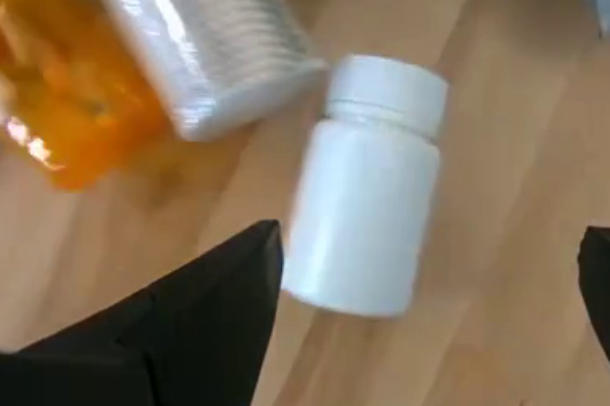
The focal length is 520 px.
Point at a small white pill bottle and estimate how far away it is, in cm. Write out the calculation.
Location: (365, 207)
Endpoints: (338, 311), (396, 60)
Span in pixels = √((396 − 338)² + (311 − 60)²) = 258 px
Physical span ≈ 7.2 cm
Distance from the camera = focal length × physical span / span in pixels = 520 × 7.2 / 258 = 14.5 cm
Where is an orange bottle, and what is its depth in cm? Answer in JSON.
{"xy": [23, 50], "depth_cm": 13.9}
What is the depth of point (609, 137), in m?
0.192
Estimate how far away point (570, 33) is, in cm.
19.1
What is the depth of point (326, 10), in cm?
18.1
